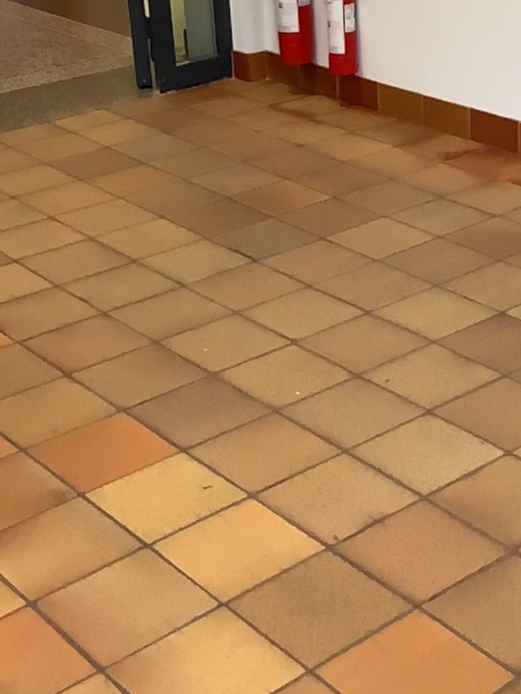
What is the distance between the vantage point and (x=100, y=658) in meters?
2.37

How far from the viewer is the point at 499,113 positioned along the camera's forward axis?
4.73m

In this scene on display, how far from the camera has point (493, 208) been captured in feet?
13.7

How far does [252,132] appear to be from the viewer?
4944 mm

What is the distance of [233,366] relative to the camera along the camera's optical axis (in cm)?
330

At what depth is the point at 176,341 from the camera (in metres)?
3.44

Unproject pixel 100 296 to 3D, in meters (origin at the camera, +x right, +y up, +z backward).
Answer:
(-0.43, 0.14, -3.71)

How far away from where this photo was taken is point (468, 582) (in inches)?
97.9

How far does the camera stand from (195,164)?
15.3 feet

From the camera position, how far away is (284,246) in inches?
157

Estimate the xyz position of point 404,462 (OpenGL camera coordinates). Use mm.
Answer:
(305, -243, -2866)

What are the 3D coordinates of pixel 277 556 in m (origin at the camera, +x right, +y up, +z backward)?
(0.03, -0.40, -2.60)
